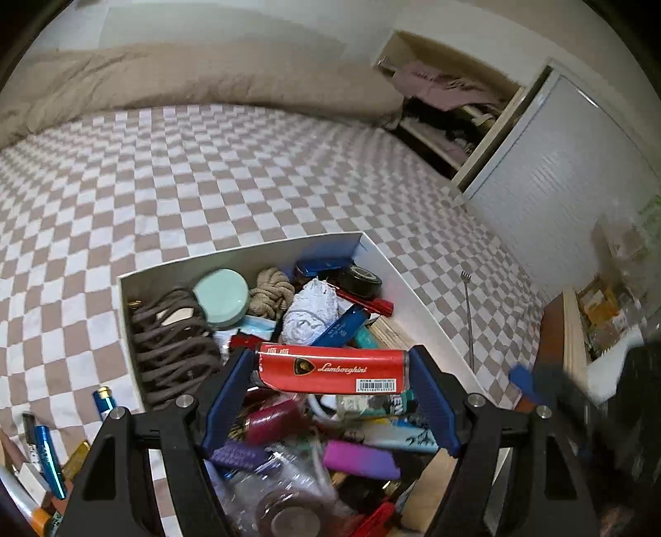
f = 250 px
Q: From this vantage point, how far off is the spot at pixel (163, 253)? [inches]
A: 11.3
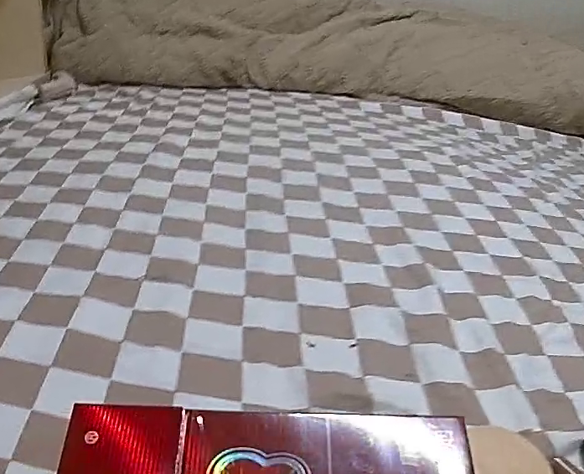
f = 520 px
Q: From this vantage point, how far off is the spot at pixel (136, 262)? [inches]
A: 16.0
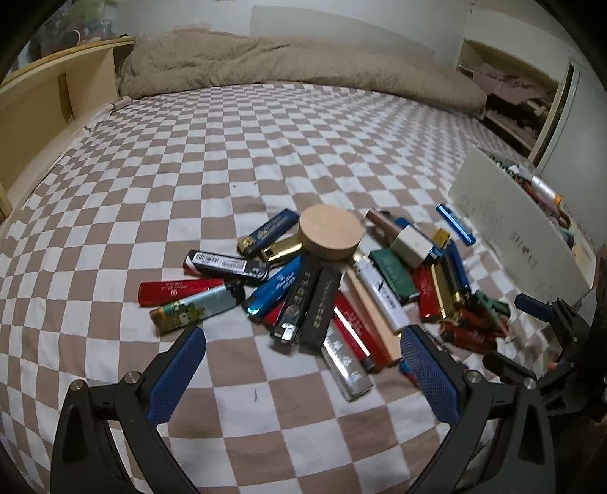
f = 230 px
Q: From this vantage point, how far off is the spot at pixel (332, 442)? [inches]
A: 4.9
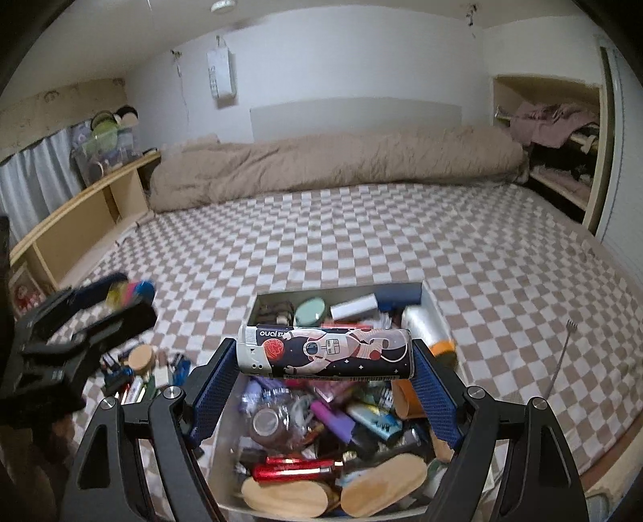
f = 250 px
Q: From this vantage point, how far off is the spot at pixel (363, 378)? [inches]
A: 4.0
